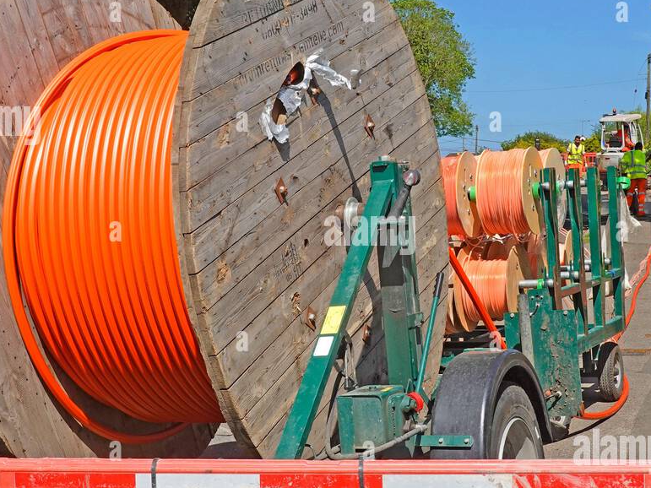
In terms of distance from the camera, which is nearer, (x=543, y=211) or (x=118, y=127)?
(x=118, y=127)

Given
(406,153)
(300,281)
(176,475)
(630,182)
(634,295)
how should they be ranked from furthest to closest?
(630,182) → (634,295) → (406,153) → (300,281) → (176,475)

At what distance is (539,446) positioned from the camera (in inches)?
217

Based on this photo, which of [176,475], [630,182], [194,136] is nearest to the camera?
[176,475]

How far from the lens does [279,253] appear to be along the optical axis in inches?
176

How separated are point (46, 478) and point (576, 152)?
20.1 m

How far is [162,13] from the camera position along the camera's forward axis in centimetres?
617

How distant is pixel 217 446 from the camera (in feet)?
27.0

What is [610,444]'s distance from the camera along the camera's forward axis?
7.91 metres

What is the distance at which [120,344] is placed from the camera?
457 centimetres

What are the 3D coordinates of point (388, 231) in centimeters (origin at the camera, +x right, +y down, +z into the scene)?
(31, -6, 484)

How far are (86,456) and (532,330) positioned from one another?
124 inches

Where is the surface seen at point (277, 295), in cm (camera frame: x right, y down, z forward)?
(-21, 23, 442)

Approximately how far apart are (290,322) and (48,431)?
4.24ft

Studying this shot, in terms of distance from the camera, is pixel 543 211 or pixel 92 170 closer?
pixel 92 170

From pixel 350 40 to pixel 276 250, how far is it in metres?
1.49

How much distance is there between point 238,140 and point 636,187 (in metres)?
22.7

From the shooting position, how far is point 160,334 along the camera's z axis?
446cm

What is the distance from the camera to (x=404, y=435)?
452 centimetres

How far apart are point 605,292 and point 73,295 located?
591 cm

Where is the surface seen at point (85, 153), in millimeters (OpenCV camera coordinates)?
(-1077, -407, 4562)

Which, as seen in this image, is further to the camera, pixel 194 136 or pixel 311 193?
pixel 311 193

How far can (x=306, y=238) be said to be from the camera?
471 centimetres
